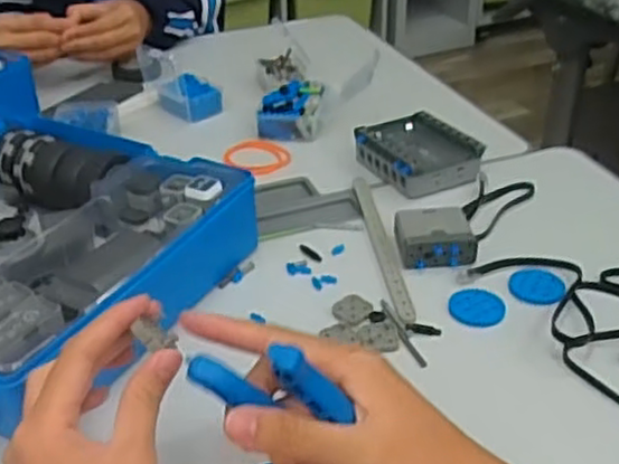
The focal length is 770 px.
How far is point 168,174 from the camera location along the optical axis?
1.948ft

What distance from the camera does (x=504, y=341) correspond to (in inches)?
21.20

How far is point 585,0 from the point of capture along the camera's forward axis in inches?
43.53

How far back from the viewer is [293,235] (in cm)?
64.5

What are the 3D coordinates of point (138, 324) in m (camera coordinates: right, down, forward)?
(-0.081, 0.044, 0.355)

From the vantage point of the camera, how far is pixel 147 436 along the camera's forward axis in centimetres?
33.0

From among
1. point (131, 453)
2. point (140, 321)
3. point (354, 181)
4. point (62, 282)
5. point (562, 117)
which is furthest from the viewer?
point (562, 117)

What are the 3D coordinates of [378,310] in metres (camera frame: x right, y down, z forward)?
(0.050, 0.057, 0.559)

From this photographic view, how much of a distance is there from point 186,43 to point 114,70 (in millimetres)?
123

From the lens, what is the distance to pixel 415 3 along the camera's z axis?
2477mm

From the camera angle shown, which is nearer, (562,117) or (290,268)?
(290,268)

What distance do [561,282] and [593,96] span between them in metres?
1.006

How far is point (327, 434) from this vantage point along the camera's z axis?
0.312 m

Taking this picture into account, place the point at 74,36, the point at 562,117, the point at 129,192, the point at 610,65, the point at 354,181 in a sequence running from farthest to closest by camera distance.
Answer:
the point at 610,65
the point at 562,117
the point at 74,36
the point at 354,181
the point at 129,192

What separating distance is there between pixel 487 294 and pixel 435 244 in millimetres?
54

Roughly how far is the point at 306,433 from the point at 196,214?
280mm

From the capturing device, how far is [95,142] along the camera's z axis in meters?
0.654

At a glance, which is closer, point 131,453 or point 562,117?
point 131,453

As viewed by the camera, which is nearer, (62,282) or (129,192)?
(62,282)

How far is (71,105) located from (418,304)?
0.458 metres

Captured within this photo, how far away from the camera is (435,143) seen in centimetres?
71.9

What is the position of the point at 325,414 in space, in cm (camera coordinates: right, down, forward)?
(0.6, 7.6, 31.8)

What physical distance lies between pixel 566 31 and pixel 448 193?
718 millimetres
